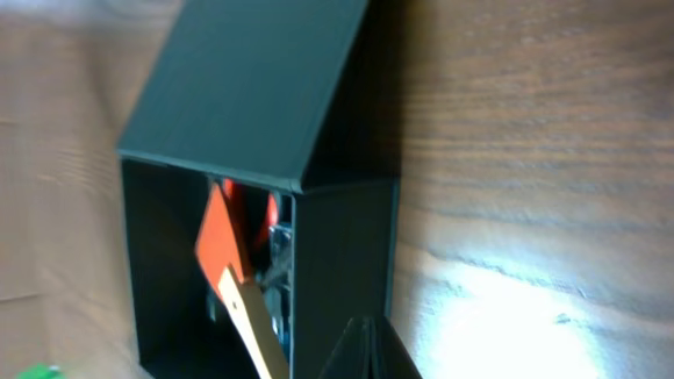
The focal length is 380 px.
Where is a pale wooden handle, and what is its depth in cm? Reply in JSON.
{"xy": [241, 297], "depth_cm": 26.8}
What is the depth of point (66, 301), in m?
0.736
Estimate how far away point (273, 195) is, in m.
0.276
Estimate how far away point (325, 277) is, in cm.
19.3
